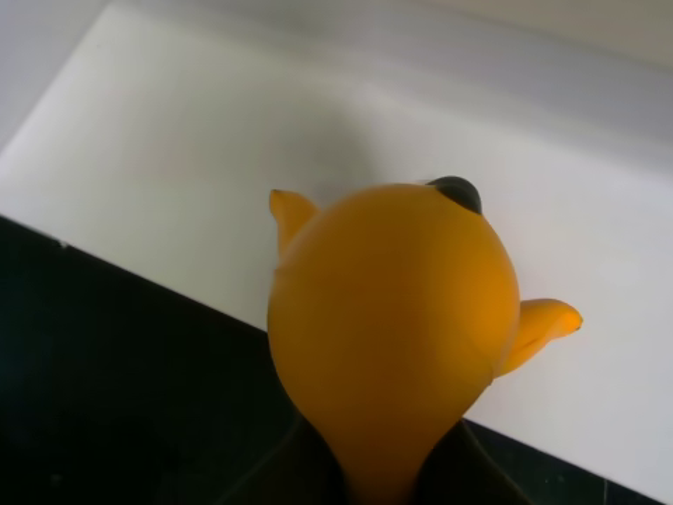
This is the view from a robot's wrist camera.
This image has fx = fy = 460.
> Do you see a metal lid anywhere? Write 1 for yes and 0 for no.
0
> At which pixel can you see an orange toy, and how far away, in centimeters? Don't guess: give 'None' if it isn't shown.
(394,330), 7.0 cm
